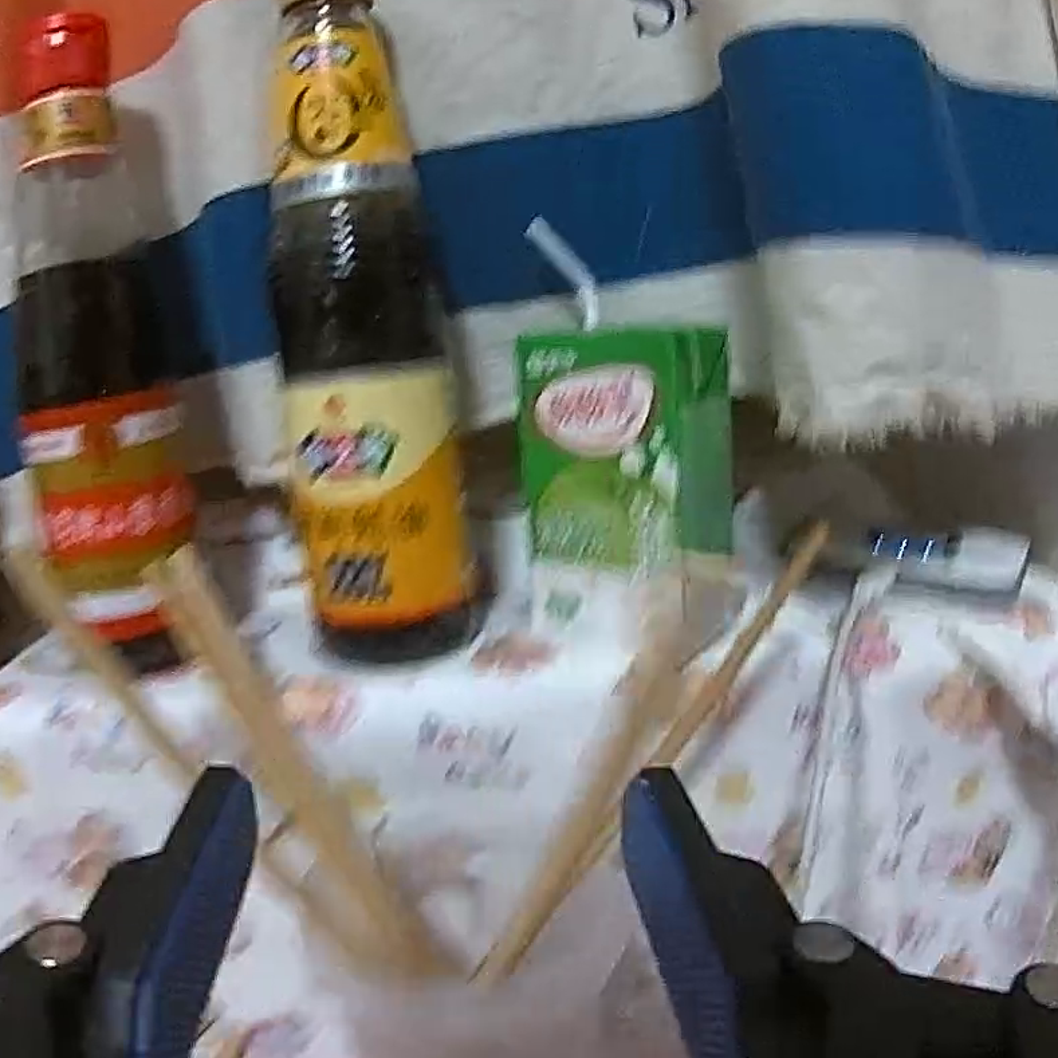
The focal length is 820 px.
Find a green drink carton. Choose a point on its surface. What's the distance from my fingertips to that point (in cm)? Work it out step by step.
Where the fingertips would meet: pixel (447, 797), depth ≈ 12.9 cm
Green drink carton: pixel (628, 468), depth ≈ 25.5 cm
Forward = object depth − fingertip depth = 25.5 − 12.9 = 12.6 cm
Right of the fingertips ≈ 5.9 cm
Down from the fingertips ≈ -6.9 cm
Distance = √(forward² + right² + down²) = √(12.6² + 5.9² + (-6.9)²) = 15.5 cm
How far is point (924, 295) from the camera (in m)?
0.185
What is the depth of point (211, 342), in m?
0.295
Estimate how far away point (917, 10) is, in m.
0.177
